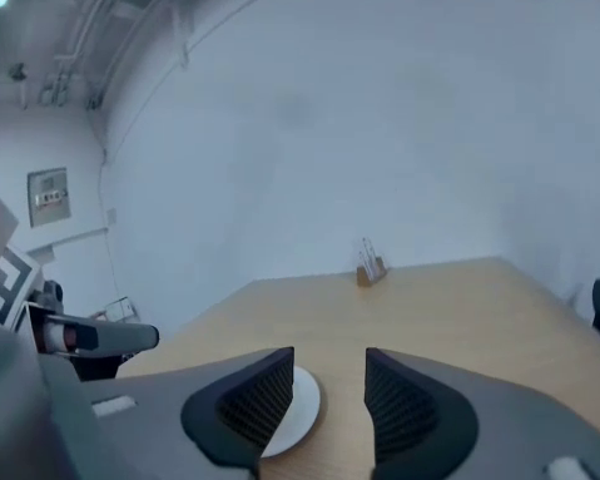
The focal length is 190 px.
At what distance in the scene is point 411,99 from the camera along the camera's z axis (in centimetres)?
45.2

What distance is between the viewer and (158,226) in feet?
4.077

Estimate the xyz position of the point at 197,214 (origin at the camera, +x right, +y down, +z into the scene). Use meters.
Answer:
(-0.553, -0.140, 0.991)

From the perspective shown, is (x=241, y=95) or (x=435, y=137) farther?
(x=241, y=95)

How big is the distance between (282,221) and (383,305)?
1.625 ft

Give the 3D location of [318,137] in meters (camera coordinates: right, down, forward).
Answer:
(0.055, -0.353, 0.616)

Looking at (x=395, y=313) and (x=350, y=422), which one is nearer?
(x=350, y=422)

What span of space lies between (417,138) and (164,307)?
1983 millimetres

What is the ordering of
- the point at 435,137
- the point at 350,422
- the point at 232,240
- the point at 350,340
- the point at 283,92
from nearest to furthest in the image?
the point at 350,422 → the point at 350,340 → the point at 435,137 → the point at 283,92 → the point at 232,240

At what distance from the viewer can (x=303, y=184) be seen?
67.5 centimetres

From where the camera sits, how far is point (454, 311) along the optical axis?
27.2 cm

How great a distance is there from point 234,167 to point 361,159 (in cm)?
53.8

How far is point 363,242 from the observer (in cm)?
54.8

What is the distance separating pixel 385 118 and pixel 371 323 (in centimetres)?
58.8

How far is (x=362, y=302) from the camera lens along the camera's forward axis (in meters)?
0.425

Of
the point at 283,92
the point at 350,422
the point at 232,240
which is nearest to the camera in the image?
the point at 350,422

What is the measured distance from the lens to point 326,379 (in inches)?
9.33

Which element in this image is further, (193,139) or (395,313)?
(193,139)

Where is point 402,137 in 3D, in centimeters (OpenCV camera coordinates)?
(29.8, -32.2, 49.1)

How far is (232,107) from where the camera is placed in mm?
763

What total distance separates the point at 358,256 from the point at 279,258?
1.073ft

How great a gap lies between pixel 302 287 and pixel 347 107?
24.49 inches

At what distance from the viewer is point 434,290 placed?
36.8 centimetres
